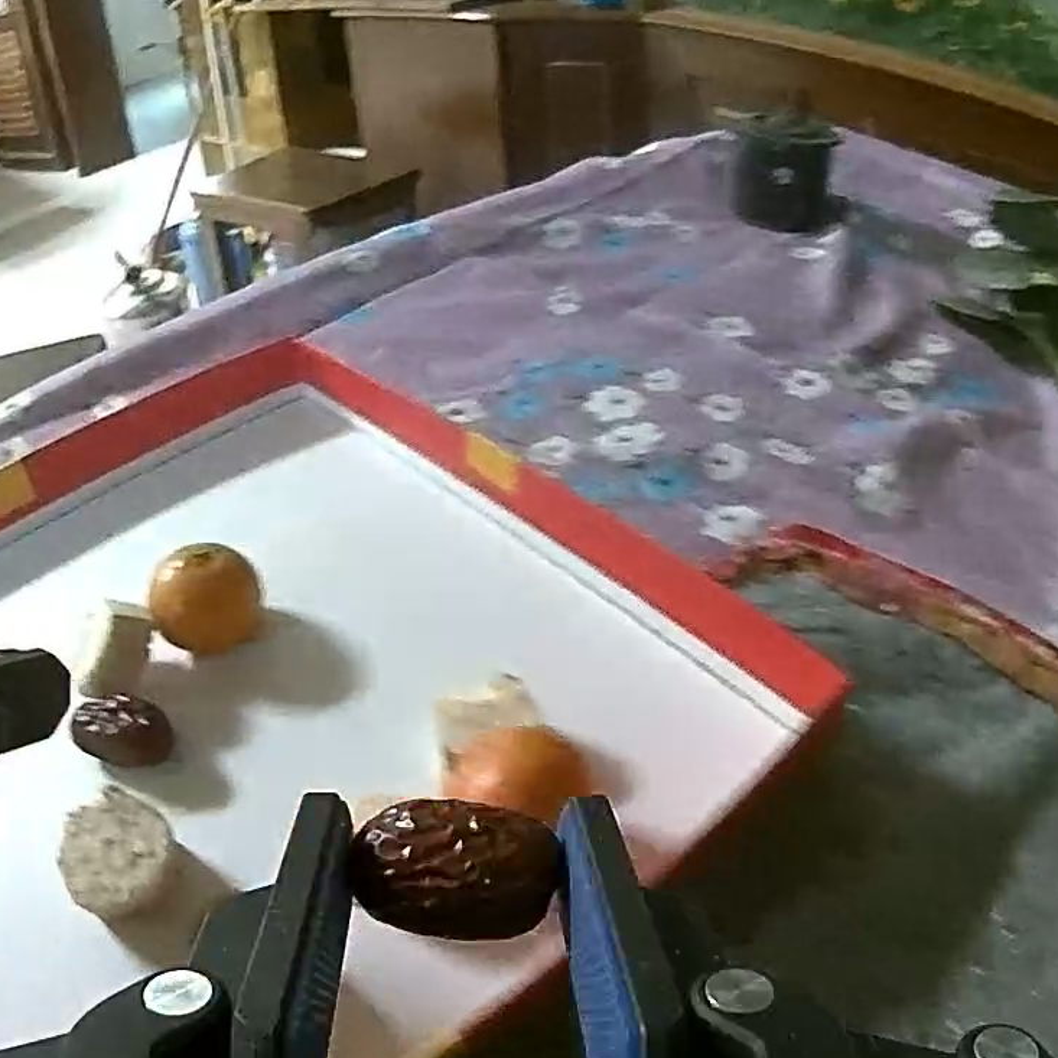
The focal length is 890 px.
what is distance of the small brown round fruit at (201, 592) to the camera
Give it in centimetres.
~24 cm
how wide would u say the small brown round fruit at (201, 592) is
Give it in centimetres.
~3 cm
